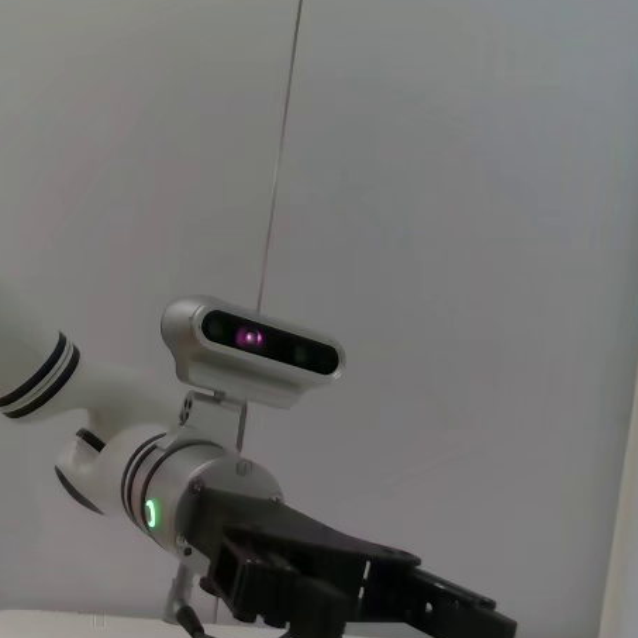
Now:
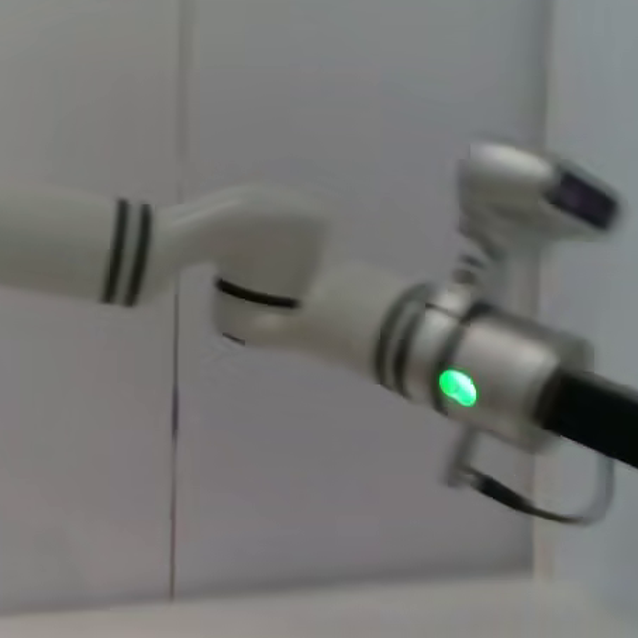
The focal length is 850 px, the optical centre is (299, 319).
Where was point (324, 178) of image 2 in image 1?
[418, 197]
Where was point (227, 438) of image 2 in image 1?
[288, 453]
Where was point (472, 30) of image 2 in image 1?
[594, 57]
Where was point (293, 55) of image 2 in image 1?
[400, 68]
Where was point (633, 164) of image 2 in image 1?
out of view
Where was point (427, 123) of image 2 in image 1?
[534, 150]
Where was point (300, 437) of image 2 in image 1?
[363, 461]
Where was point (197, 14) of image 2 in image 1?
[307, 19]
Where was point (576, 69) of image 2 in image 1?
out of view
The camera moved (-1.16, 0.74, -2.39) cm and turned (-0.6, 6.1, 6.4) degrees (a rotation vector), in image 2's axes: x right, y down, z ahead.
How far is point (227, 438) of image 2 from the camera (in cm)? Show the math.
Same point in image 1: (288, 453)
Lens distortion: small
Corrected for the turn = (288, 453) rotated by (0.6, -6.1, -6.4) degrees = (212, 450)
Disparity in x = 212 − 227 = -15 px
Pixels from centre = 212 − 299 = -87 px
Depth = (focal length × move right − pixels from centre × move ahead) / disparity = (850 × (-1.16) − (-87) × (-2.39)) / (-15) = (-986 − 207.93) / (-15) = -1193.93 / (-15) = 79.6 cm
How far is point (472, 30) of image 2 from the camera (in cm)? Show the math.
Same point in image 1: (594, 57)
Lens distortion: small
Corrected for the turn = (594, 57) rotated by (0.6, -6.1, -6.4) degrees = (467, 29)
Disparity in x = 467 − 472 = -5 px, too small to triangulate
Depth by eye ≈ 85.2 cm
